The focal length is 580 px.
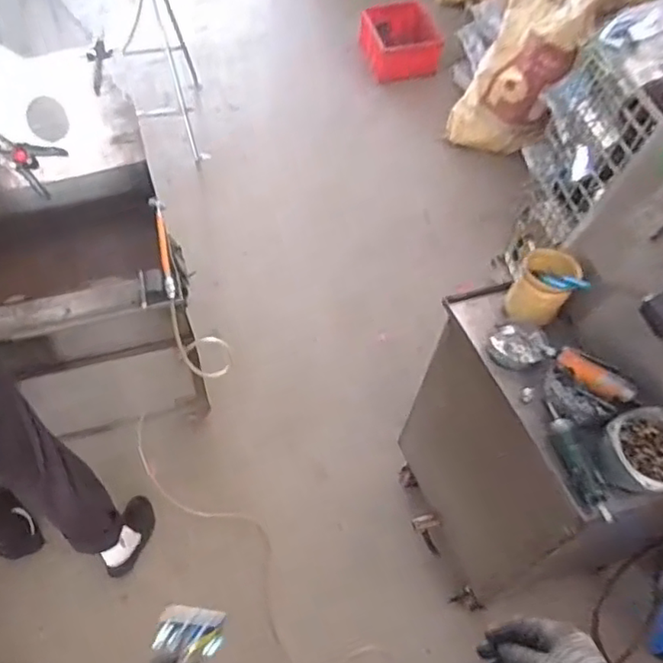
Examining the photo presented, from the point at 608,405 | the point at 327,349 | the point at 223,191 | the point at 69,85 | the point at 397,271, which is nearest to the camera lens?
the point at 608,405

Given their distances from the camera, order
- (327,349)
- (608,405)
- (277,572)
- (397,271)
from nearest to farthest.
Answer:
(608,405) < (277,572) < (327,349) < (397,271)

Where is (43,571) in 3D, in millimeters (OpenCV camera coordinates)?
(-790, 655, 1402)

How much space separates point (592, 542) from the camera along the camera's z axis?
5.051 feet

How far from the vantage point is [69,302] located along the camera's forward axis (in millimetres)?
1215

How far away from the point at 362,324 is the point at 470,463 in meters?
0.806

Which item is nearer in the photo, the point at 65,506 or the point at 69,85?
the point at 65,506

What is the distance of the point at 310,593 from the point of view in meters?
1.505

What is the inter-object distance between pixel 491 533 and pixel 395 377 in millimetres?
670

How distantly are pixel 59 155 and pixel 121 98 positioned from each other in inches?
7.96

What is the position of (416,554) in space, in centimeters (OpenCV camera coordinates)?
(23.2, 62.4, 157.6)

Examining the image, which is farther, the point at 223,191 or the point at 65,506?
the point at 223,191

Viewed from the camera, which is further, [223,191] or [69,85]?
[223,191]

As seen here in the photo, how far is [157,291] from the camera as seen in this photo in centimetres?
123.5

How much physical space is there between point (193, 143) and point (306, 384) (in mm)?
1278

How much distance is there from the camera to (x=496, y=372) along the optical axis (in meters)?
1.139

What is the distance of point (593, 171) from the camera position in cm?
170.4

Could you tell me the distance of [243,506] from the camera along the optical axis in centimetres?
166.2

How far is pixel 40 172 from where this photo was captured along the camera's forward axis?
56.12 inches

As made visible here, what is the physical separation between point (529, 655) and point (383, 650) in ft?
3.378

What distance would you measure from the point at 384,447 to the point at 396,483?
0.434 ft

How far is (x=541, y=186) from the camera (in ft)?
6.339

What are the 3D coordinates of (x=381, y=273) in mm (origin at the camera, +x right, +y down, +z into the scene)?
(174, -199, 2377)
